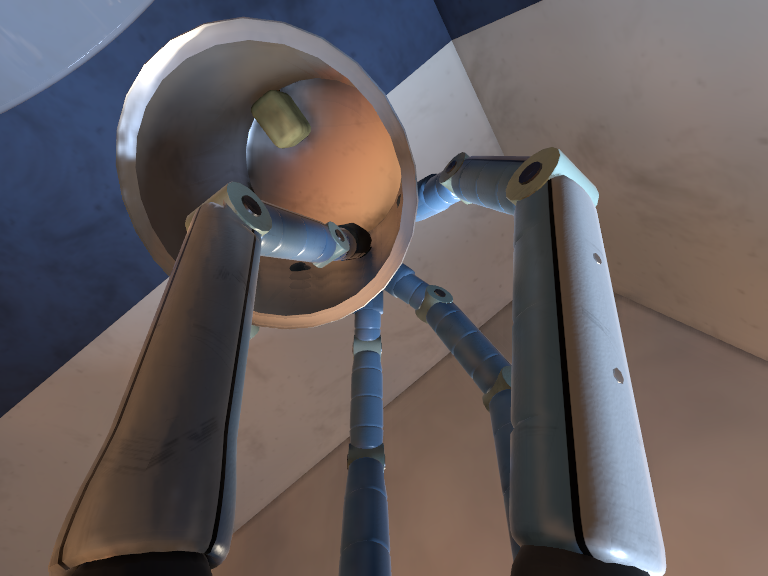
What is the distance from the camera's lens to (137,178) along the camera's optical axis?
11.1 centimetres

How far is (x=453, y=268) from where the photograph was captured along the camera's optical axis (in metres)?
2.306

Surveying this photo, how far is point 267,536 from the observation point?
2.384m

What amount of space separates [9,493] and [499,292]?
10.135ft

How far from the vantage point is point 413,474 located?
2.086 metres

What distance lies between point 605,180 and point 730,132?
544 millimetres

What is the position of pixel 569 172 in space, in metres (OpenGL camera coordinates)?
(0.038, 0.023, -0.072)

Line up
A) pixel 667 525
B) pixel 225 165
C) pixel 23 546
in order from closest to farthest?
pixel 225 165
pixel 667 525
pixel 23 546

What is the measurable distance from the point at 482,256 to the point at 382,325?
0.793 metres

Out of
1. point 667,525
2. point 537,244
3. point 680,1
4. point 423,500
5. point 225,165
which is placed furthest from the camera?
point 423,500

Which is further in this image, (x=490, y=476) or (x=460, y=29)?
(x=490, y=476)

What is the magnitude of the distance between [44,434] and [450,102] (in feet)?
9.042

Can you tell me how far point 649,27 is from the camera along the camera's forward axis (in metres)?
1.008

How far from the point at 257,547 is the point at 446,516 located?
139.3cm

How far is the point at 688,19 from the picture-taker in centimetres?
92.1

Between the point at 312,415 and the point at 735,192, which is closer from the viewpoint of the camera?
the point at 735,192

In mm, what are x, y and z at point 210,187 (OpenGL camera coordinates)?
(-75, 43, -154)

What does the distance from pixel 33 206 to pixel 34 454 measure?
134.6 cm

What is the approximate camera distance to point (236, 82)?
0.133 metres

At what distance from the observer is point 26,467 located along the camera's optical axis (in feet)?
6.281

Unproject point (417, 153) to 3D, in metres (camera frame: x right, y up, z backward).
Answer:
(0.181, 0.728, -1.940)

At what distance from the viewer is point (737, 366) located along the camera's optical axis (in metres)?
1.558

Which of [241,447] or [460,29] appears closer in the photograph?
[460,29]
